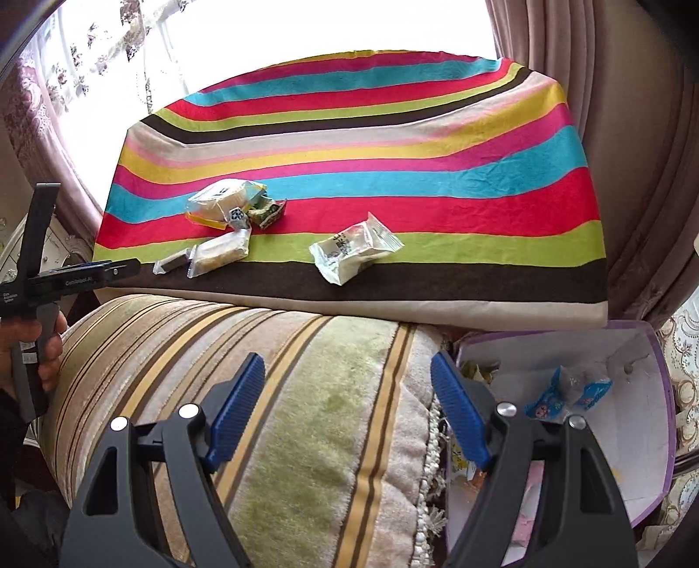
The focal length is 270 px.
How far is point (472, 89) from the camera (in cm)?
39.4
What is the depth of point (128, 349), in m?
0.163
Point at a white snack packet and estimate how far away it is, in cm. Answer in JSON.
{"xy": [353, 249], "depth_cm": 24.4}
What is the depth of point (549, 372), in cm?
27.9
